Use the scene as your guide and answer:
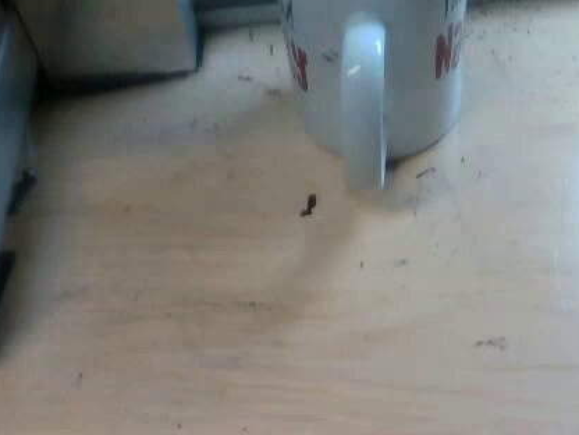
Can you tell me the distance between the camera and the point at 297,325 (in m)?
0.352

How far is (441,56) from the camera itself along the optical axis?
371 millimetres

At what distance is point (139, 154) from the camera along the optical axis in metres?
0.430

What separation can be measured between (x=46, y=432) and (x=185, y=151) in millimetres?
156

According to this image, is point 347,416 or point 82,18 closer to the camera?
point 347,416

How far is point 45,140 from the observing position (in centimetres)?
44.6

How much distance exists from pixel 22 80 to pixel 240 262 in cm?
14.6

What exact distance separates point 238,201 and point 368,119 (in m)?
0.091

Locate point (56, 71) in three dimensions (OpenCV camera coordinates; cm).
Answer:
(-12.2, -7.6, 45.8)

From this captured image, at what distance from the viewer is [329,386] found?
33.1cm

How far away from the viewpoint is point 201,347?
0.351 m

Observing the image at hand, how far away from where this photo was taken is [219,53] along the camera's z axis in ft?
1.547

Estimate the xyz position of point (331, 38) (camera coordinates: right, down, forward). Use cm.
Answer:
(1.8, -7.4, 35.5)

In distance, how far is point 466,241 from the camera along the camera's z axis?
368mm

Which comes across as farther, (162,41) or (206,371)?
(162,41)

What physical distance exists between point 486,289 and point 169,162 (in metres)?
0.169

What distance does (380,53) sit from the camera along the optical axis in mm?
333

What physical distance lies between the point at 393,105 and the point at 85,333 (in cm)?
16.5

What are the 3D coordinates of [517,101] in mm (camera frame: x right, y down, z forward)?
(112, -57, 419)

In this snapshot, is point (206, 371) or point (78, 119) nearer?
point (206, 371)

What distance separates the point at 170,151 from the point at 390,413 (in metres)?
0.181
